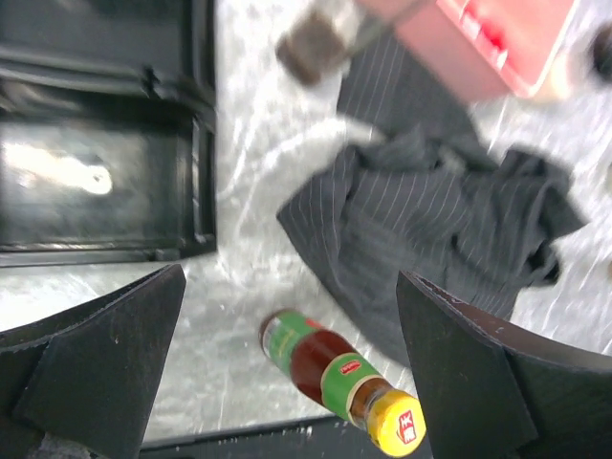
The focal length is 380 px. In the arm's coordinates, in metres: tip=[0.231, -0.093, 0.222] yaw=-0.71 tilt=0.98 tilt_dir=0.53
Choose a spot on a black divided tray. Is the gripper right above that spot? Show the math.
Black divided tray: at (107, 80)
Going straight down, the gripper lands at: (207, 257)
Offset right in the picture ≈ -0.074 m
Offset up in the picture ≈ 0.115 m
Picture right, in the arm's axes = (cos(yaw), sin(yaw)) = (cos(-0.71), sin(-0.71)) = (0.758, -0.652)
Picture up, in the arm's axes = (-sin(yaw), cos(yaw)) = (0.652, 0.758)
Move = offset right × picture right + offset up × picture up = -0.074 × (0.758, -0.652) + 0.115 × (0.652, 0.758) = (0.019, 0.135) m
Target = tip + move = (0.231, -0.093) + (0.019, 0.135) = (0.250, 0.042) m
Distance to move = √(0.019² + 0.135²) = 0.136 m
Lined up (within 0.02 m)? 0.136 ≥ 0.02, so no
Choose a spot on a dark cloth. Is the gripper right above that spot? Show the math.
Dark cloth: at (419, 203)
Going straight down, the gripper lands at: (207, 257)
Offset right in the picture ≈ 0.204 m
Offset up in the picture ≈ 0.054 m
Picture right, in the arm's axes = (cos(yaw), sin(yaw)) = (cos(-0.71), sin(-0.71)) = (0.758, -0.652)
Picture up, in the arm's axes = (-sin(yaw), cos(yaw)) = (0.652, 0.758)
Move = offset right × picture right + offset up × picture up = 0.204 × (0.758, -0.652) + 0.054 × (0.652, 0.758) = (0.190, -0.092) m
Target = tip + move = (0.231, -0.093) + (0.190, -0.092) = (0.421, -0.185) m
Distance to move = √(0.190² + (-0.092)²) = 0.211 m
Lined up (within 0.02 m)? 0.211 ≥ 0.02, so no
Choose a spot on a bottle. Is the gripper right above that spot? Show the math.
Bottle: at (319, 360)
Going straight down, the gripper lands at: (207, 257)
Offset right in the picture ≈ 0.063 m
Offset up in the picture ≈ -0.069 m
Picture right, in the arm's axes = (cos(yaw), sin(yaw)) = (cos(-0.71), sin(-0.71)) = (0.758, -0.652)
Picture up, in the arm's axes = (-sin(yaw), cos(yaw)) = (0.652, 0.758)
Move = offset right × picture right + offset up × picture up = 0.063 × (0.758, -0.652) + (-0.069) × (0.652, 0.758) = (0.003, -0.093) m
Target = tip + move = (0.231, -0.093) + (0.003, -0.093) = (0.234, -0.186) m
Distance to move = √(0.003² + (-0.093)²) = 0.093 m
Lined up (within 0.02 m)? 0.093 ≥ 0.02, so no
